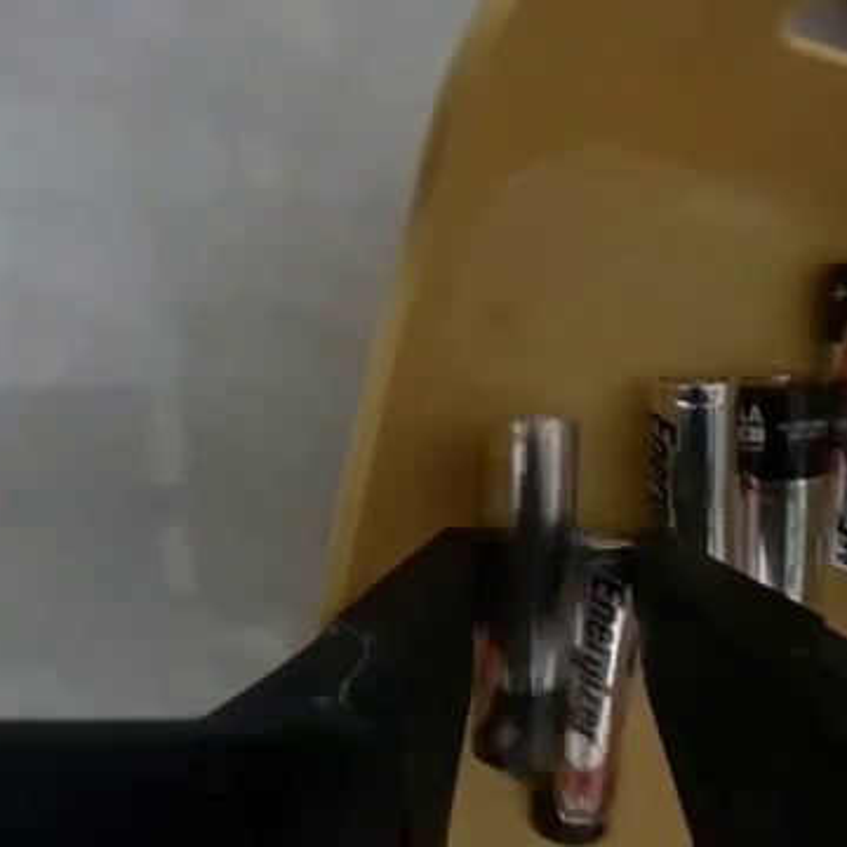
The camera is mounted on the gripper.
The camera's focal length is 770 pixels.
length the Duracell battery at 530,462 please
Measure in centimeters. Roughly is fine. Leave out the unit. -> 4
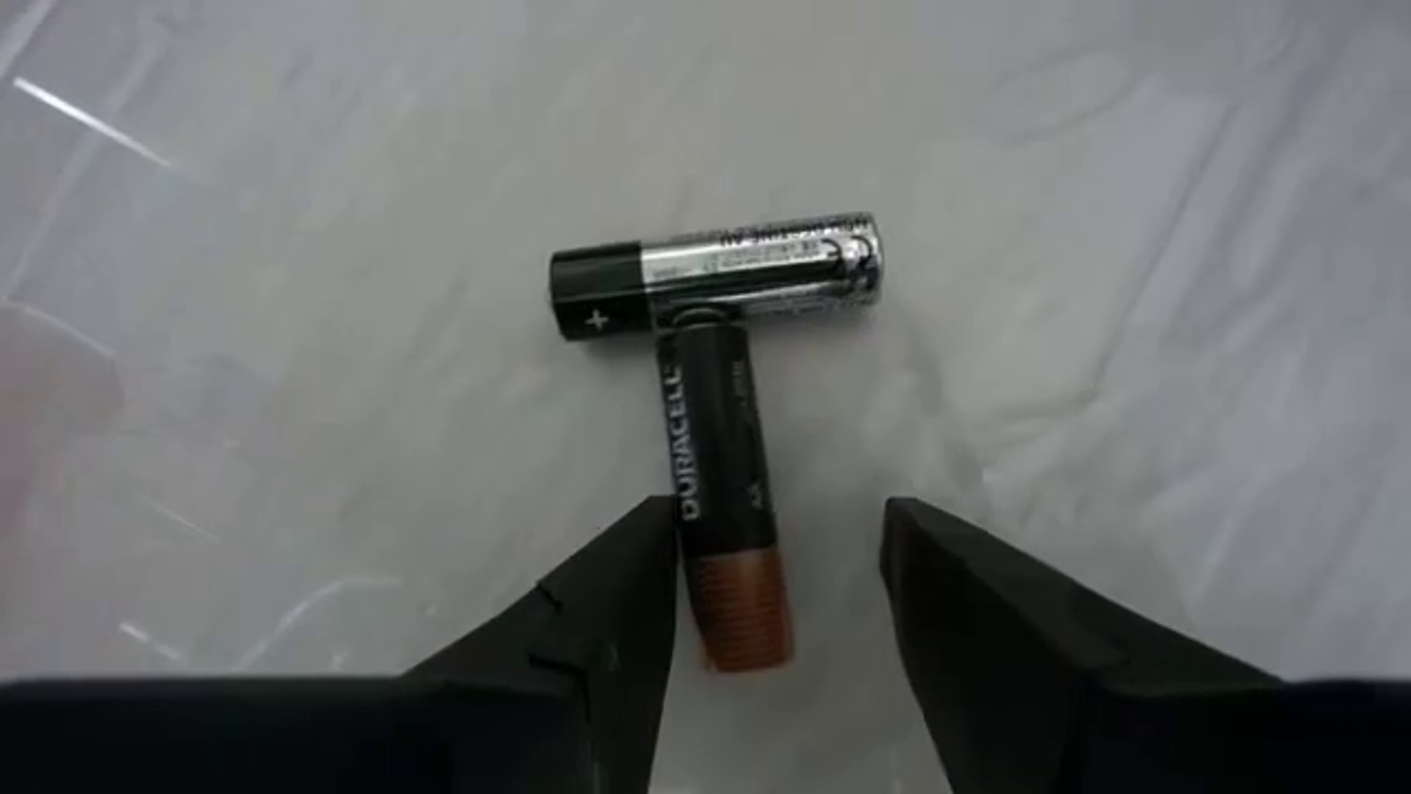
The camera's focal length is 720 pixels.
length the silvery battery at 796,265 please
Measure in centimeters. Roughly is fine. Leave out the unit. -> 5
